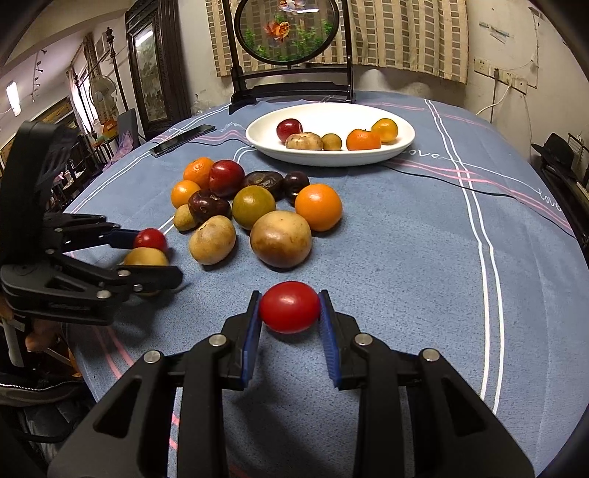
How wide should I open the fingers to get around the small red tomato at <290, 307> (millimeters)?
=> 30 millimeters.
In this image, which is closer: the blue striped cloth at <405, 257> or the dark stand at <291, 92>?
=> The blue striped cloth.
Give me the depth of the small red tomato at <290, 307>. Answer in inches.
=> 4.0 inches.
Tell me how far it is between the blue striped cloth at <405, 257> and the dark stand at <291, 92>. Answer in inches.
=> 23.4 inches.
